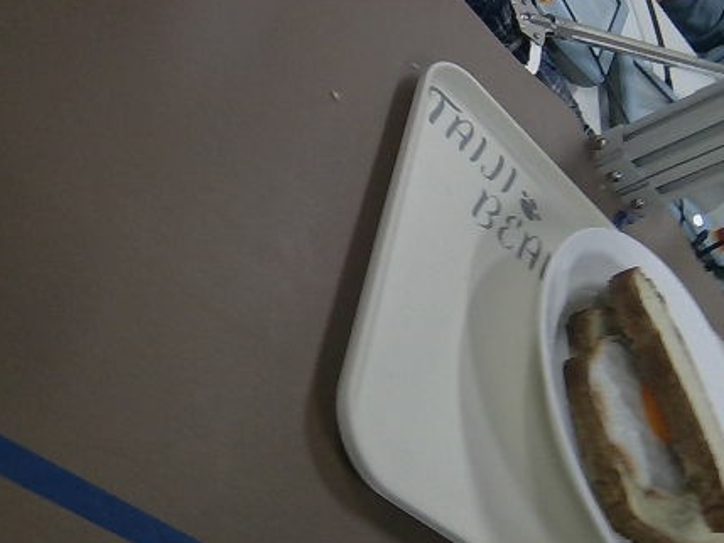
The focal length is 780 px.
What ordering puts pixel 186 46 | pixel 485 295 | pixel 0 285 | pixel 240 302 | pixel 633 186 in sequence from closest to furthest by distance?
pixel 0 285
pixel 240 302
pixel 186 46
pixel 485 295
pixel 633 186

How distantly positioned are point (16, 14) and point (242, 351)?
0.493ft

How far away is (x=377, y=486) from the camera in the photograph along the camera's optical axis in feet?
1.011

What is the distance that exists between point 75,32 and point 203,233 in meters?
0.092

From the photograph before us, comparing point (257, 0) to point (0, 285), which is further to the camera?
point (257, 0)

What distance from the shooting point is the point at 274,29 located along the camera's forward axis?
38.0 centimetres

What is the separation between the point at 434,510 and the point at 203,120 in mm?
186

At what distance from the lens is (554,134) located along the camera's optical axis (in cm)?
54.2

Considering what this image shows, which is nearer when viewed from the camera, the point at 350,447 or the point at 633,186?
the point at 350,447

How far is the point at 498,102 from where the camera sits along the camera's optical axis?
50.8cm

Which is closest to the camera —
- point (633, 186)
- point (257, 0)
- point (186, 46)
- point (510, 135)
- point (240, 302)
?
point (240, 302)

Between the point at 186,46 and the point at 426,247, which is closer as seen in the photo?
the point at 186,46

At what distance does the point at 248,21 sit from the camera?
1.213ft

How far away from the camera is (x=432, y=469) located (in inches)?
13.18

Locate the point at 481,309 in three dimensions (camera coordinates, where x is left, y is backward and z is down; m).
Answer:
(-0.061, -0.405, 0.019)

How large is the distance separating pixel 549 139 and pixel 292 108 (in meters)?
0.232

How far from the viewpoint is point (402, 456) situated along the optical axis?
325mm

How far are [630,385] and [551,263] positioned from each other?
0.076 m

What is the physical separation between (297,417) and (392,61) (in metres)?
0.226

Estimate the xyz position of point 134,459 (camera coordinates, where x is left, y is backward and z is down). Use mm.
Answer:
(73, -250, 61)

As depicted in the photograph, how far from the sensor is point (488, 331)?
40.1 cm

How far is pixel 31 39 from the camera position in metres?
0.283

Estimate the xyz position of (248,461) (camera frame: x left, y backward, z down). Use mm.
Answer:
(40, -278, 68)
